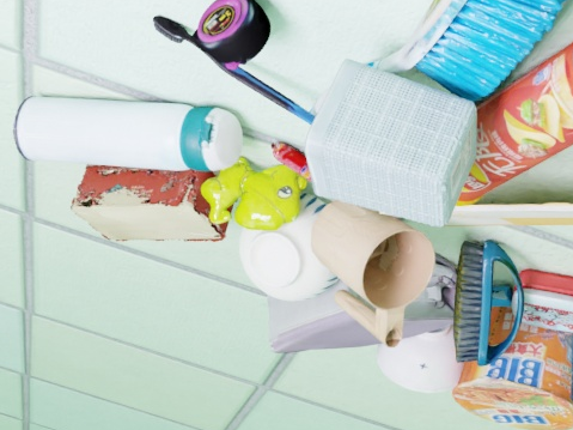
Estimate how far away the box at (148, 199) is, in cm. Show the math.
Opposite edges: (78, 217), (224, 225)
Actual size across the line of sight ≈ 15.8 cm
Size in the image = √((224 − 78)² + (225 − 217)²) = 146 px
Focal length ≈ 1100 px
Depth = focal length × actual size ÷ size in the image = 1100 × 15.8 ÷ 146 = 119.0 cm
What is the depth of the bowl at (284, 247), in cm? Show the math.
Opposite edges: (308, 196), (308, 298)
Actual size across the line of sight ≈ 10.7 cm
Size in the image = 298 − 196 = 102 px
Depth = focal length × actual size ÷ size in the image = 1100 × 10.7 ÷ 102 = 115.4 cm
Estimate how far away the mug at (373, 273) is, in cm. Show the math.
Opposite edges: (311, 229), (427, 287)
Actual size across the line of sight ≈ 12.8 cm
Size in the image = √((427 − 311)² + (287 − 229)²) = 130 px
Depth = focal length × actual size ÷ size in the image = 1100 × 12.8 ÷ 130 = 108.3 cm
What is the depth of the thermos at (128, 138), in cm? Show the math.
Opposite edges: (14, 128), (242, 141)
Actual size across the line of sight ≈ 22.4 cm
Size in the image = √((242 − 14)² + (141 − 128)²) = 228 px
Depth = focal length × actual size ÷ size in the image = 1100 × 22.4 ÷ 228 = 108.1 cm
